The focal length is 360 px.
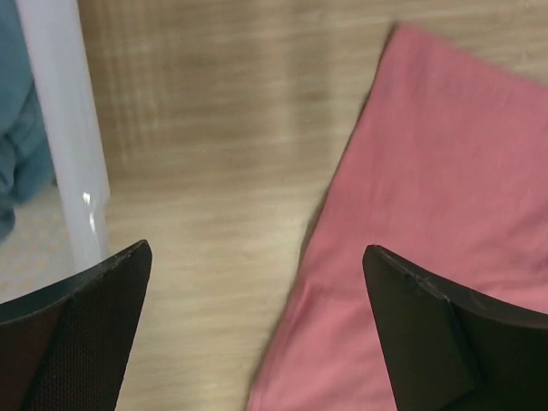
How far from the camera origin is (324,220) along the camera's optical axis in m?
0.245

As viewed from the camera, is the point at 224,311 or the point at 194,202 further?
the point at 224,311

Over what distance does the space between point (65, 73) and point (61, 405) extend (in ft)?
0.302

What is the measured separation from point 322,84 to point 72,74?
5.80 inches

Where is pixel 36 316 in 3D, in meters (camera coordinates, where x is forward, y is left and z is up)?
(0.072, 0.049, -0.023)

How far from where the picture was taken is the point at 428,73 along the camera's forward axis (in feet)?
0.724

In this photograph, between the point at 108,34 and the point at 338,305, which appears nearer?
the point at 108,34

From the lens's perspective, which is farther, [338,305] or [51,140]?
[338,305]

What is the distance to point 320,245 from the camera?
9.83 inches

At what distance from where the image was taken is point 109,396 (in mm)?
105

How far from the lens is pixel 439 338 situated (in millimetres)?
87

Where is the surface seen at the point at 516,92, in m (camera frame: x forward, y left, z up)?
(0.228, -0.156, 0.072)

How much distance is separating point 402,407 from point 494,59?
212 mm

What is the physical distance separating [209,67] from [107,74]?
61mm

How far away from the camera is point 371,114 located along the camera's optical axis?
0.226 m

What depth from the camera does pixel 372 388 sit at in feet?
0.953

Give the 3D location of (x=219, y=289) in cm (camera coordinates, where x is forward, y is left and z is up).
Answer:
(25.5, 4.0, -6.1)

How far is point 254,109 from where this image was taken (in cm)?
22.0

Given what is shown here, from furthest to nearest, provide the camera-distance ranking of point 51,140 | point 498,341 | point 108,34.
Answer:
1. point 108,34
2. point 51,140
3. point 498,341

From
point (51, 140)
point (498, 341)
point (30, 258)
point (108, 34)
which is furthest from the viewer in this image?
point (30, 258)

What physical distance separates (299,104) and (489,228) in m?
0.162

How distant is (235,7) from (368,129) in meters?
0.108

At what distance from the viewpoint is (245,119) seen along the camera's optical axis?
222 mm
